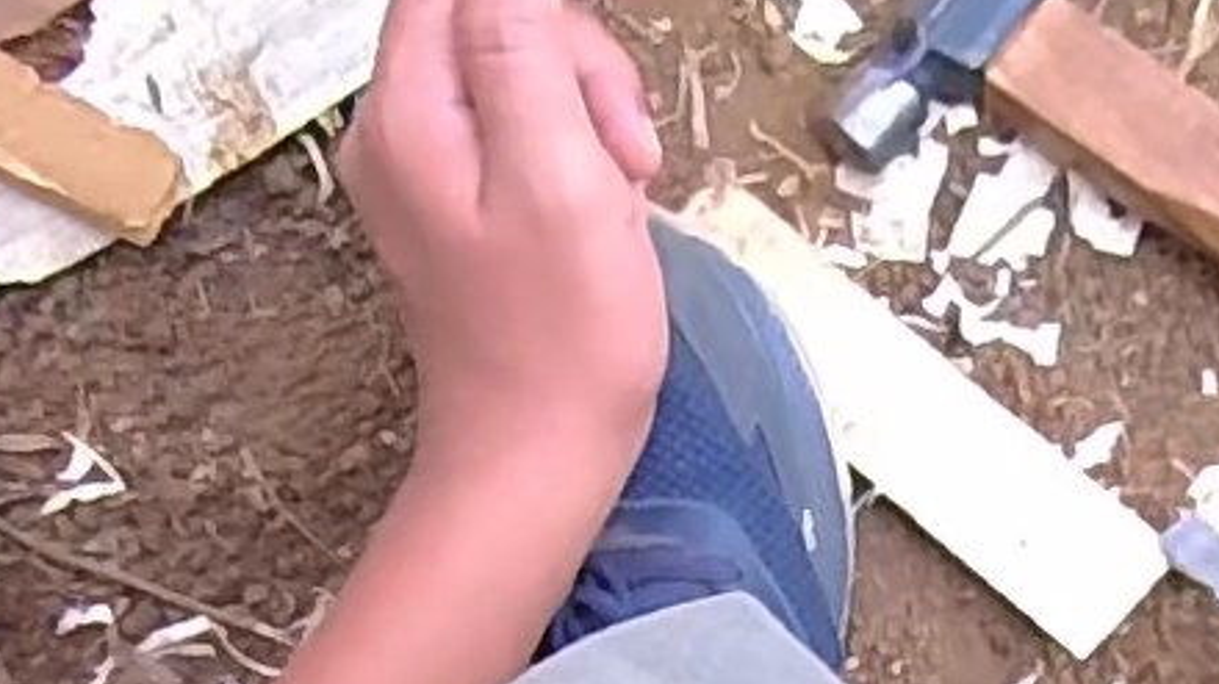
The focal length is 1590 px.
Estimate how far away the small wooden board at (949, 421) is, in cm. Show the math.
Opposite edges: (677, 219), (1138, 607)
Physical size ≈ 16.2 cm
Size in pixels = √((1138 - 677)² + (607 - 219)²) = 603 px
Distance = focal length × physical size / size in pixels = 1590 × 16.2 / 603 = 42.7 cm
